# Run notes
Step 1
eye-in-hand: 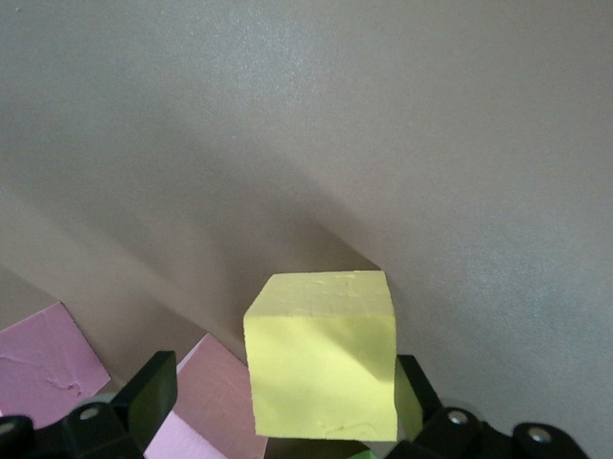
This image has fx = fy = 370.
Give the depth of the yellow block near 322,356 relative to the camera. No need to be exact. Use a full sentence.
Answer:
Measured from the camera, the yellow block near 322,356 is 154 mm away.
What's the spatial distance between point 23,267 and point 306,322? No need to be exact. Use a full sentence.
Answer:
The straight-line distance between point 23,267 and point 306,322 is 194 mm.
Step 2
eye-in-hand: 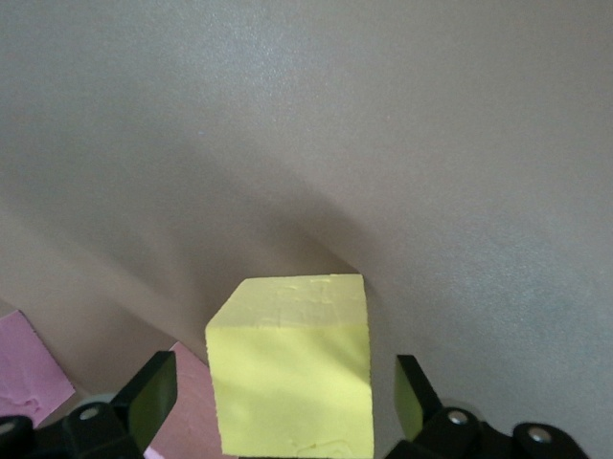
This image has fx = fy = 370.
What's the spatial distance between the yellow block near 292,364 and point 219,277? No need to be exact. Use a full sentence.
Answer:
The estimated distance from point 219,277 to the yellow block near 292,364 is 77 mm.
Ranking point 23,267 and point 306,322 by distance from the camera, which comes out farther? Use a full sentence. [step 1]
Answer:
Seen from the camera, of point 23,267 and point 306,322 the further one is point 23,267.
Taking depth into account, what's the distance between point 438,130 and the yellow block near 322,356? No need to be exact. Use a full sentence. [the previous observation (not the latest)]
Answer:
The Euclidean distance from point 438,130 to the yellow block near 322,356 measures 123 mm.
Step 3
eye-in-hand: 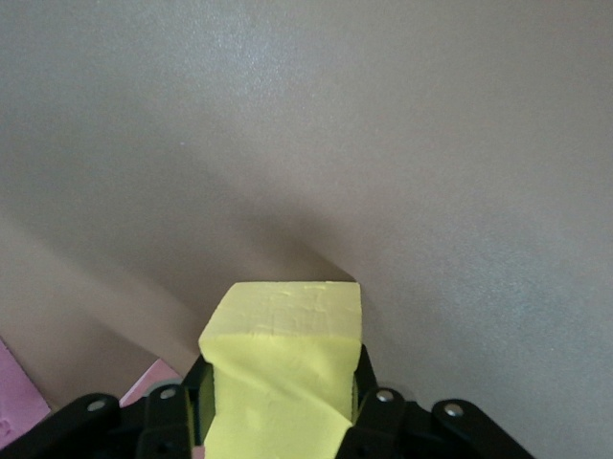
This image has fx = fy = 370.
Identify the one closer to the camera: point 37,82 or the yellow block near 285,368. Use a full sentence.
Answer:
Comparing point 37,82 and the yellow block near 285,368, the smaller distance from the camera belongs to the yellow block near 285,368.
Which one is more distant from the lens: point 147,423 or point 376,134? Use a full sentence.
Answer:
Of point 147,423 and point 376,134, the more distant from the viewpoint is point 376,134.
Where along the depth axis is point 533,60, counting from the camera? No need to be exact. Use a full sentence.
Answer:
Point 533,60 lies at roughly 160 mm from the camera.
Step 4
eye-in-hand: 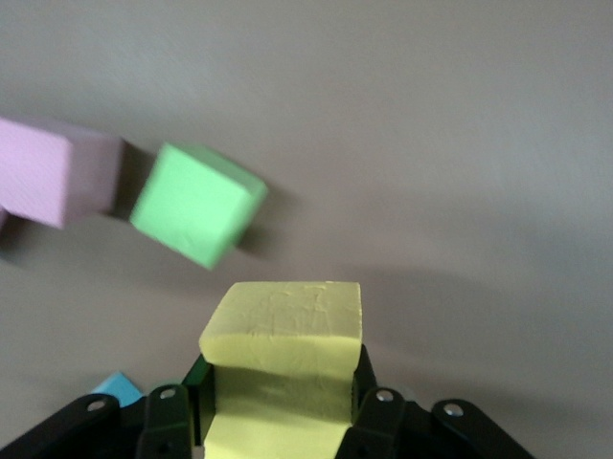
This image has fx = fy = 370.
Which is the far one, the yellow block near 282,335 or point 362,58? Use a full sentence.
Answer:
Looking at the yellow block near 282,335 and point 362,58, the one further back is point 362,58.
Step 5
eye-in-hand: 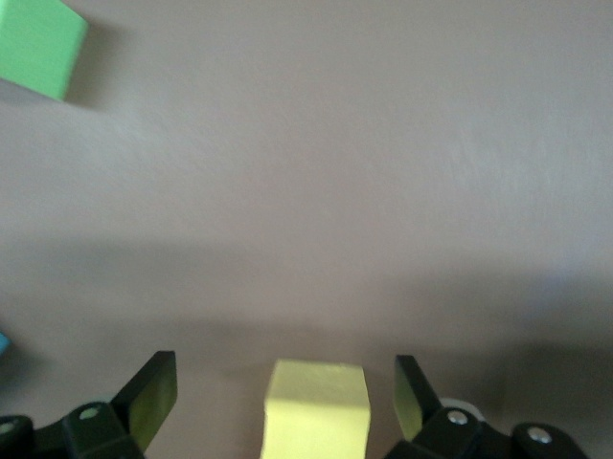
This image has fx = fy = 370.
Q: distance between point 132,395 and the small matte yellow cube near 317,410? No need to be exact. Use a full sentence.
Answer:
The estimated distance from the small matte yellow cube near 317,410 to point 132,395 is 121 mm.
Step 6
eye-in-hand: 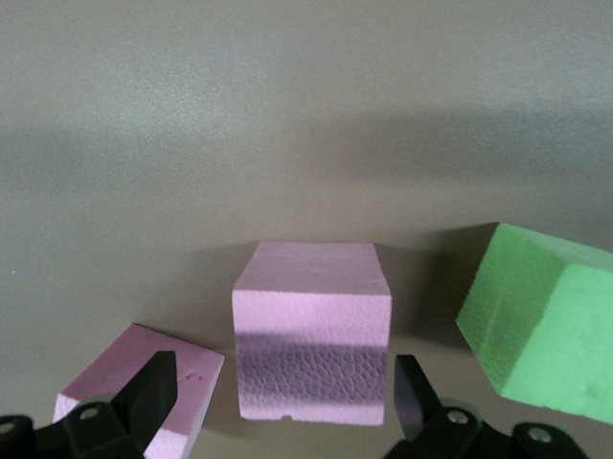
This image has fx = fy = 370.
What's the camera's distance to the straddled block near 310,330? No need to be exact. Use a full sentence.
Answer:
The picture puts the straddled block near 310,330 at a depth of 142 mm.
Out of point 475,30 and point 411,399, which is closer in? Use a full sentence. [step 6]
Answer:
Between point 475,30 and point 411,399, the one more in the foreground is point 411,399.
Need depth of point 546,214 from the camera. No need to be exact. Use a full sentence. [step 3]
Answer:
Point 546,214 appears at a camera distance of 173 mm.
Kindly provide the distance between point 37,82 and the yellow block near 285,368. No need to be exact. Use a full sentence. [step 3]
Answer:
The real-world distance between point 37,82 and the yellow block near 285,368 is approximately 177 mm.
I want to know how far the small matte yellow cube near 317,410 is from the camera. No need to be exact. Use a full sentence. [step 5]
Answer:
In camera coordinates, the small matte yellow cube near 317,410 has a depth of 209 mm.
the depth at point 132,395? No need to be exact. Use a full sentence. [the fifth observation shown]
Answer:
The estimated depth of point 132,395 from the camera is 116 mm.
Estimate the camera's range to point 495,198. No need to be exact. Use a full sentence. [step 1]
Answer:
The distance from the camera to point 495,198 is 190 mm.
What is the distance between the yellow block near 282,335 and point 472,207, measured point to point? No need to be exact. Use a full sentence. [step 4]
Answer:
The real-world distance between the yellow block near 282,335 and point 472,207 is approximately 210 mm.
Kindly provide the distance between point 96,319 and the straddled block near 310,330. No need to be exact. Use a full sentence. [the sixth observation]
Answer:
Measured in 3D, the distance from point 96,319 to the straddled block near 310,330 is 152 mm.
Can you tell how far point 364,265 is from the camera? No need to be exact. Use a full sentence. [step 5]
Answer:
Relative to the camera, point 364,265 sits at a depth of 261 mm.
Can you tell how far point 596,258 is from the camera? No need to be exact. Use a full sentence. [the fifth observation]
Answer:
The depth of point 596,258 is 253 mm.
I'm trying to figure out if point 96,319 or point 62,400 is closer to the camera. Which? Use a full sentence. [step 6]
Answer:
Comparing point 96,319 and point 62,400, the smaller distance from the camera belongs to point 62,400.
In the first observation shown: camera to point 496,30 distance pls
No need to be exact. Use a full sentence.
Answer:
Point 496,30 lies at roughly 174 mm from the camera.
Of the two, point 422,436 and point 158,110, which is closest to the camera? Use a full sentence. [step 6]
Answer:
For point 422,436 versus point 158,110, closer to the camera is point 422,436.
